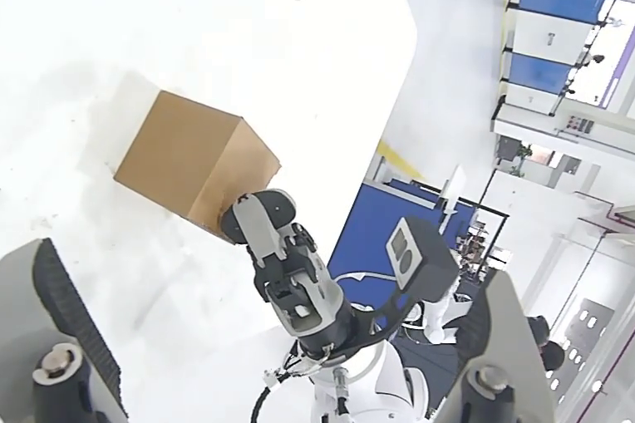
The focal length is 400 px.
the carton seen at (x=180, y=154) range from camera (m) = 0.288
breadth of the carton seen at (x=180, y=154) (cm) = 10.1
